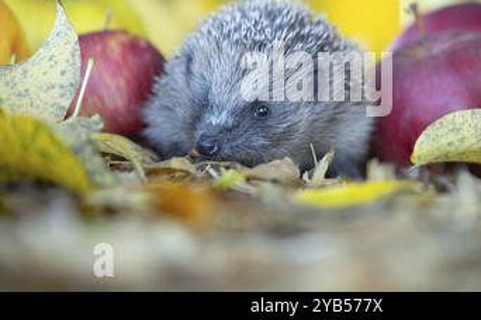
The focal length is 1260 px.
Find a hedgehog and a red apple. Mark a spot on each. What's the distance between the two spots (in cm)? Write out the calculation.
Hedgehog: pixel (255, 111), depth ≈ 64.5 cm
Red apple: pixel (445, 87), depth ≈ 61.1 cm
Offset in the image plane ≈ 9.4 cm
Depth offset = 64.5 - 61.1 = 3.4 cm
Straight-line distance = sqrt(offset in the image plane^2 + depth offset^2) = sqrt(9.4^2 + 3.4^2) = 10.0 cm
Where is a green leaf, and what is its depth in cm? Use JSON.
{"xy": [460, 138], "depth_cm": 55.6}
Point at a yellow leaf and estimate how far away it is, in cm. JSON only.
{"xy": [349, 194], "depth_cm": 49.1}
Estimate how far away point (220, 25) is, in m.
0.66
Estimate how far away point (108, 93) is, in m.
0.62
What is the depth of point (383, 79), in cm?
64.2
